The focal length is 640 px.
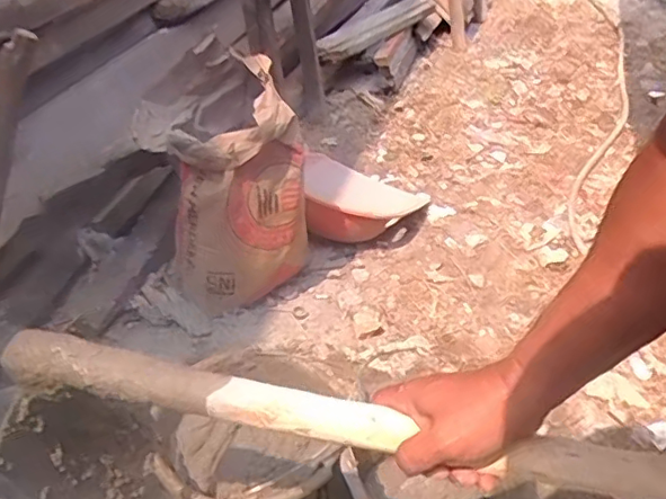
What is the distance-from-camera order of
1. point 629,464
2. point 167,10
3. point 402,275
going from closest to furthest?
point 629,464, point 402,275, point 167,10

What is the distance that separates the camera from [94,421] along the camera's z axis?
68.3 centimetres

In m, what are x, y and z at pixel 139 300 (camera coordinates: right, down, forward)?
(-0.433, 0.113, 1.403)

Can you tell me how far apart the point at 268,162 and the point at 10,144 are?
0.484 meters

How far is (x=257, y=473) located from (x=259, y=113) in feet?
2.126

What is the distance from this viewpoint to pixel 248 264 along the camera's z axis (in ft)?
4.439

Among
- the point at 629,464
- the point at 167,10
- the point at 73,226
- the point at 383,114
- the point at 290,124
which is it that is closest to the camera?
the point at 629,464

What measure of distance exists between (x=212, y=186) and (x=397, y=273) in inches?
21.87

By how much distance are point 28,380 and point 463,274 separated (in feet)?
3.970

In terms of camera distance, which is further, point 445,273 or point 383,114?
point 383,114

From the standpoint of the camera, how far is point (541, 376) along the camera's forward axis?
18.13 inches

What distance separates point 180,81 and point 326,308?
0.608m

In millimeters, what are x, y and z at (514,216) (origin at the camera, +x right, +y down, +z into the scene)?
(507, -92, 1823)

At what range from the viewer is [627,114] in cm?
235.9

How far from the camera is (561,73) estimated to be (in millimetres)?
2691

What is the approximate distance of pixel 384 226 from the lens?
5.498 ft

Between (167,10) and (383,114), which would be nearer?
(167,10)

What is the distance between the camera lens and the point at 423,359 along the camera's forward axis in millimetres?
1371

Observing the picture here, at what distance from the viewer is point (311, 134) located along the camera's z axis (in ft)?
6.987

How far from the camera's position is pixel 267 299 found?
1468mm

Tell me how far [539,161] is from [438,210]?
0.480 metres

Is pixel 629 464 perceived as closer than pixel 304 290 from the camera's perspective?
Yes

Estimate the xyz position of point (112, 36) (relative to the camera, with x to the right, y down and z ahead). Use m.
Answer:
(-0.614, -0.592, 1.738)
